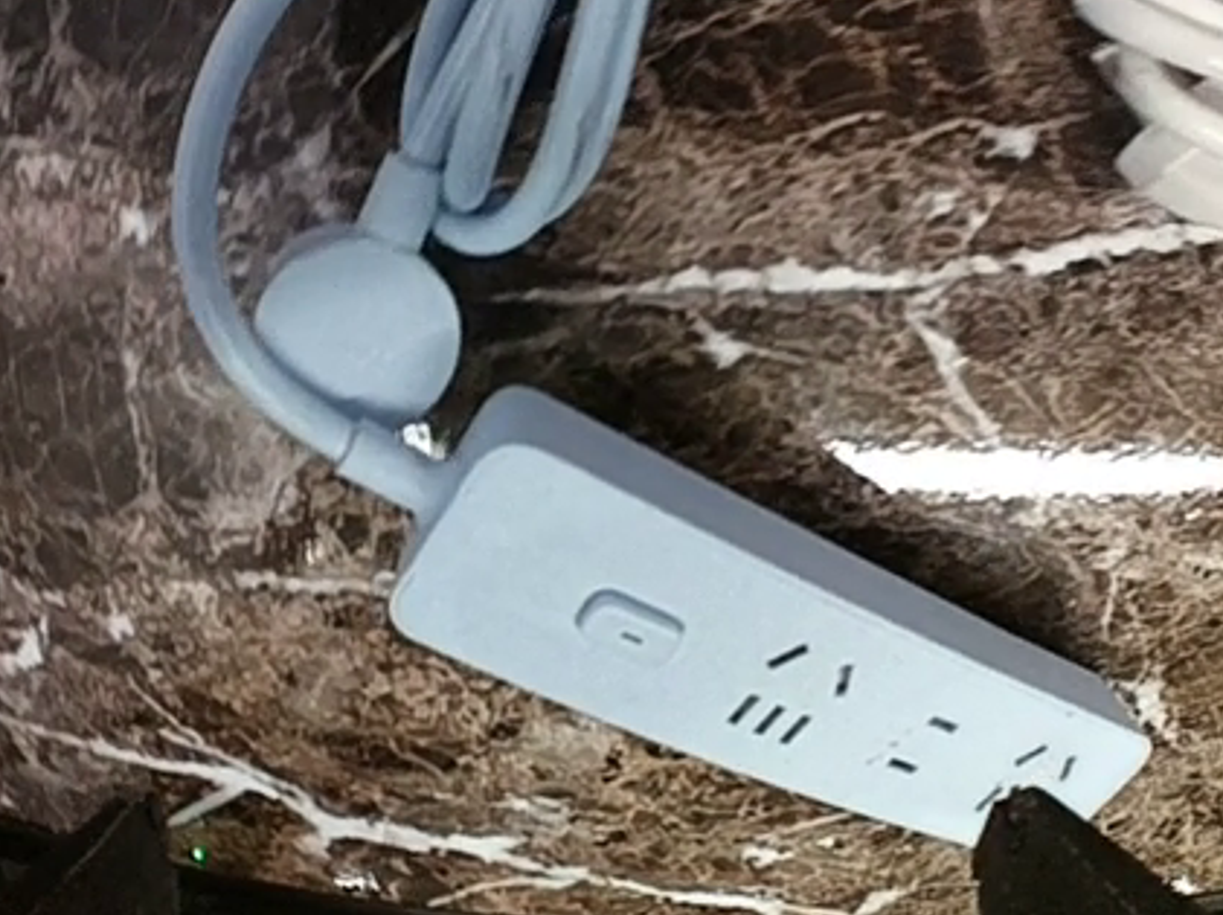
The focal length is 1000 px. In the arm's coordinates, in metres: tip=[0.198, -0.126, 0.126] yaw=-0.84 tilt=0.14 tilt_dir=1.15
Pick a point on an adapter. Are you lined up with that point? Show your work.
Adapter: at (579, 567)
Where the gripper would land: (608, 550)
Error right in the picture ≈ -0.005 m
Error up in the picture ≈ -0.002 m
Picture right, in the arm's axes = (cos(yaw), sin(yaw)) = (cos(-0.84), sin(-0.84)) = (0.667, -0.745)
Picture up, in the arm's axes = (-sin(yaw), cos(yaw)) = (0.745, 0.667)
Move = error right * picture right + error up * picture up = -0.005 * (0.667, -0.745) + (-0.002) * (0.745, 0.667) = (-0.005, 0.002) m
New position = tip + move = (0.198, -0.126) + (-0.005, 0.002) = (0.193, -0.124) m
Length of the move = sqrt((-0.005)^2 + 0.002^2) = 0.005 m
Lined up (within 0.02 m)? 0.005 < 0.02, so yes
